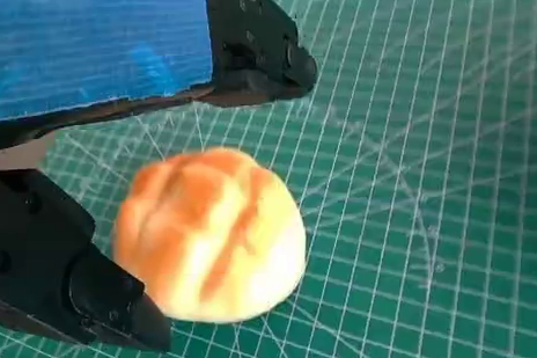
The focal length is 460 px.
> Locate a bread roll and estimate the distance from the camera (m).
[212, 233], 0.167 m
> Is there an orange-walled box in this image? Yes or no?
no
